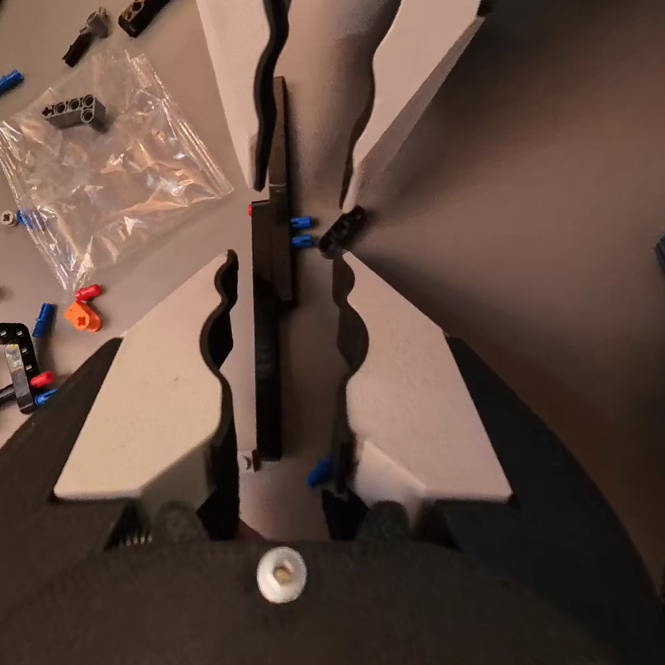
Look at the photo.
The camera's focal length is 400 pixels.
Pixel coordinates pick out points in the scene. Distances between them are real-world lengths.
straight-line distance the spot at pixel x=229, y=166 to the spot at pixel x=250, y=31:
7.5 cm
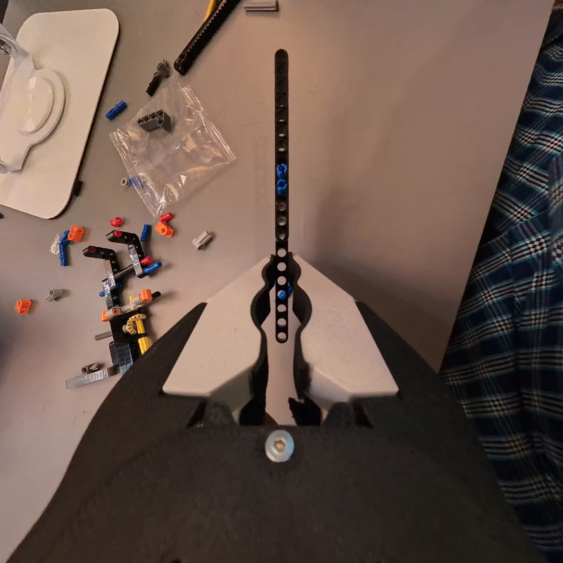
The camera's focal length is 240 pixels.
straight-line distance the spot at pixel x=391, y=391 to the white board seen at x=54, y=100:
39.7 cm
